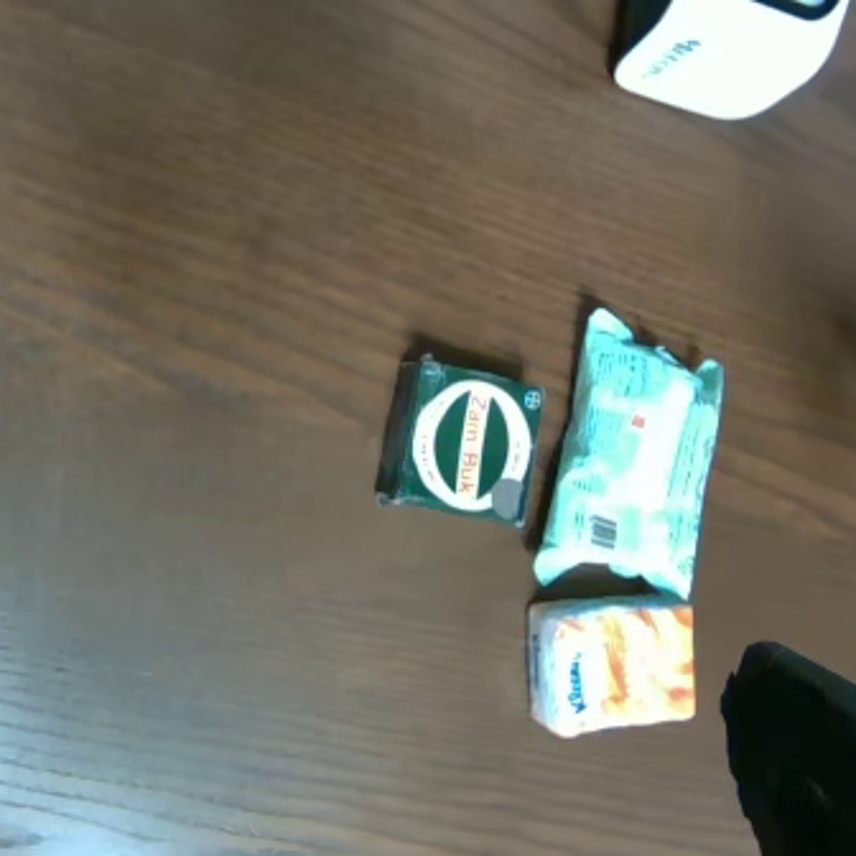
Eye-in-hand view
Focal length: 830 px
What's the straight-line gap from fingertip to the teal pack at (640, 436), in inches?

12.5 in from the fingertips.

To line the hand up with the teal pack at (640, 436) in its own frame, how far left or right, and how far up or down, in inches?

The alignment correction needed for the teal pack at (640, 436) in the end effector's frame is 5.7 in to the right and 4.3 in down.

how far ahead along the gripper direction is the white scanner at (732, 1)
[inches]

13.1 in.

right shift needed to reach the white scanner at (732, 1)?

Yes.

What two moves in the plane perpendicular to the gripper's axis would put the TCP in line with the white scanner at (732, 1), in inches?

You'd move 7.1 in to the right and 2.8 in up.

